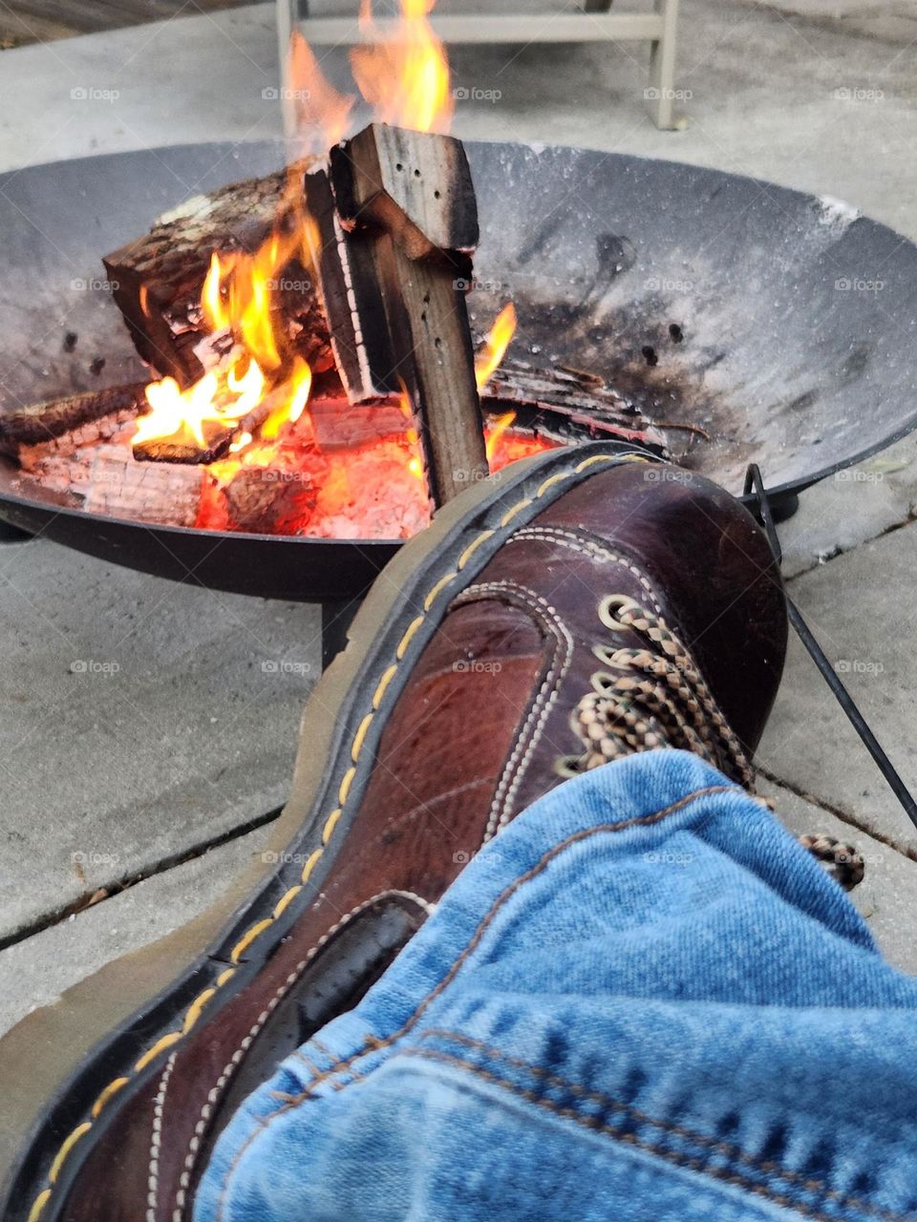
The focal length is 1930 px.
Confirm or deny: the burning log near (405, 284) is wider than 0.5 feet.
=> no
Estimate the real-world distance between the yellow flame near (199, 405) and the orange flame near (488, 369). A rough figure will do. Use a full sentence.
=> A string stretched from the yellow flame near (199, 405) to the orange flame near (488, 369) would measure 1 foot.
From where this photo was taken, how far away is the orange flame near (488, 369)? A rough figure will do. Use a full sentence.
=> The orange flame near (488, 369) appears at a camera distance of 6 feet.
